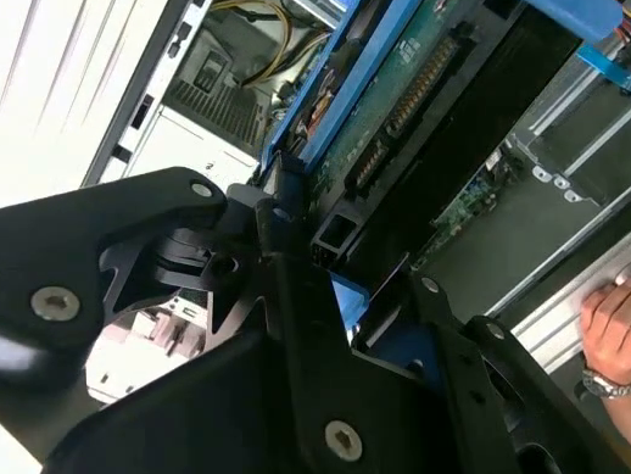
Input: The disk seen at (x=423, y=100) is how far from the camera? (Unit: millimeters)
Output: Maybe 111 mm.
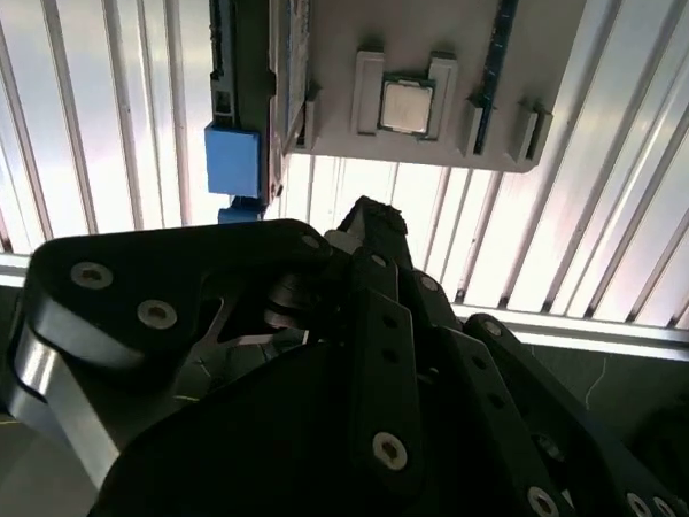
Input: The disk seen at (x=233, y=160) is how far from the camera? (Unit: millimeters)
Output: Maybe 176 mm.
